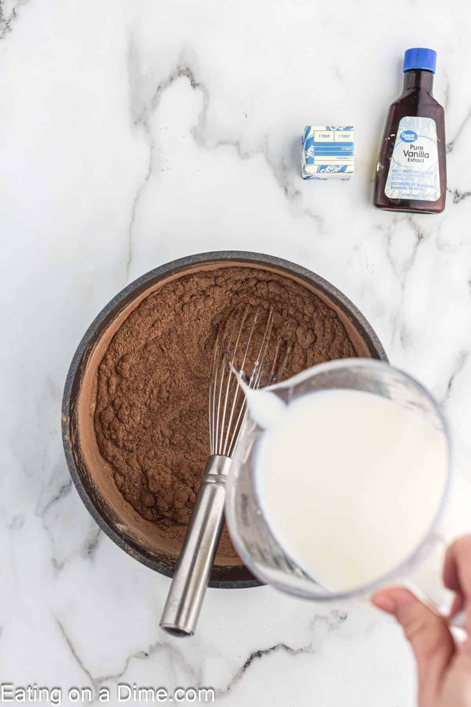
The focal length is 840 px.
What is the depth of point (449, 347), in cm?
56.3
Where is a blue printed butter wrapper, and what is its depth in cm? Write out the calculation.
Pixel: (327, 152)
Edges: (323, 179), (333, 125)
Span in pixels = sqrt((333 - 323)^2 + (179 - 125)^2) = 55 px
Actual span ≈ 3.5 cm
Depth = focal length * actual span / span in pixels = 840 * 3.5 / 55 = 53.5 cm
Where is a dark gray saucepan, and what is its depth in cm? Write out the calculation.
Pixel: (82, 415)
Edges: (93, 517), (263, 257)
Span in pixels = sqrt((263 - 93)^2 + (517 - 257)^2) = 311 px
Actual span ≈ 18.2 cm
Depth = focal length * actual span / span in pixels = 840 * 18.2 / 311 = 49.2 cm
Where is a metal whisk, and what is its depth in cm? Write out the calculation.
Pixel: (219, 460)
Edges: (177, 632), (259, 307)
Span in pixels = sqrt((259 - 177)^2 + (632 - 307)^2) = 335 px
Actual span ≈ 18.8 cm
Depth = focal length * actual span / span in pixels = 840 * 18.8 / 335 = 47.1 cm
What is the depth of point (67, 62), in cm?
56.5
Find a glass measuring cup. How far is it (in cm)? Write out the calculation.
Pixel: (259, 528)
Edges: (310, 598), (367, 360)
Span in pixels = sqrt((367 - 310)^2 + (598 - 360)^2) = 245 px
Actual span ≈ 11.7 cm
Depth = focal length * actual span / span in pixels = 840 * 11.7 / 245 = 40.1 cm
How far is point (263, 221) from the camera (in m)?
0.562
